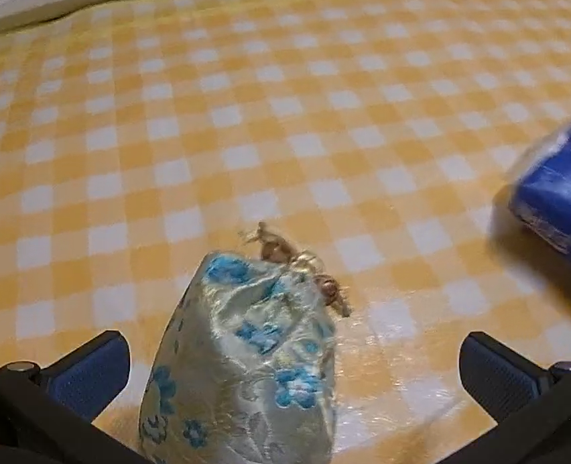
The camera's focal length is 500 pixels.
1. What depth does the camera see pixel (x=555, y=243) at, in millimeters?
223 millimeters
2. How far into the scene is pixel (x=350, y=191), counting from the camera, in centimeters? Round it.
27 centimeters
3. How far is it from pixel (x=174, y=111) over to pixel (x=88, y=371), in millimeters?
225 millimeters
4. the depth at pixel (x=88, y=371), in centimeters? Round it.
11 centimeters
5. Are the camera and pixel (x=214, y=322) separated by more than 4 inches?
Yes
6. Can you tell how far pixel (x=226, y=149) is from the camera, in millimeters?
285 millimeters
